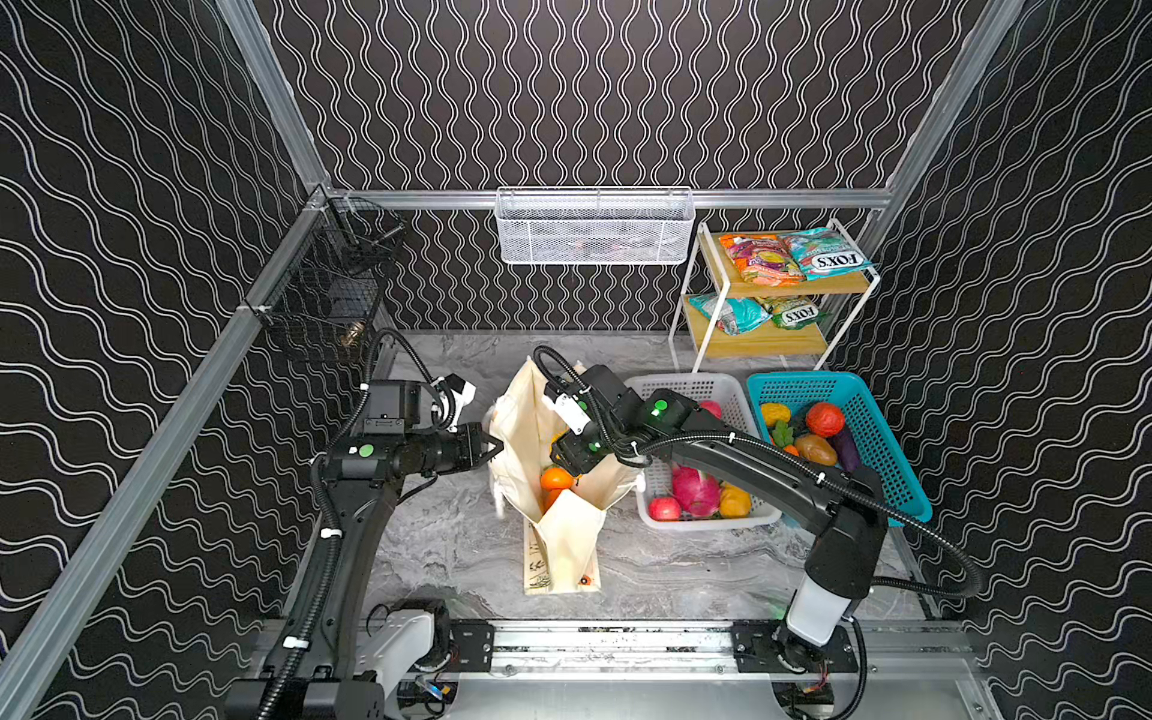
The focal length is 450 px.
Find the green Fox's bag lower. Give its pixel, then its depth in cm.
(793, 311), 100.9 cm
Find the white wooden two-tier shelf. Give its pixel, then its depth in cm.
(719, 266), 84.8 cm
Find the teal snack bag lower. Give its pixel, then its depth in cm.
(738, 315), 100.7 cm
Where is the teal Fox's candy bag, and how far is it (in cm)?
(819, 253), 84.2 cm
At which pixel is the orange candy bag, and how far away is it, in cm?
(767, 260), 83.1 cm
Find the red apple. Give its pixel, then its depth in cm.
(662, 508), 85.5 cm
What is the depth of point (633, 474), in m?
0.696
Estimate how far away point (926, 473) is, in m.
0.857
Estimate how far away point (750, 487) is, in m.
0.592
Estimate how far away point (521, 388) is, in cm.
79.0
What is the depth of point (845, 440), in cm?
98.0
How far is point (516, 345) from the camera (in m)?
1.208
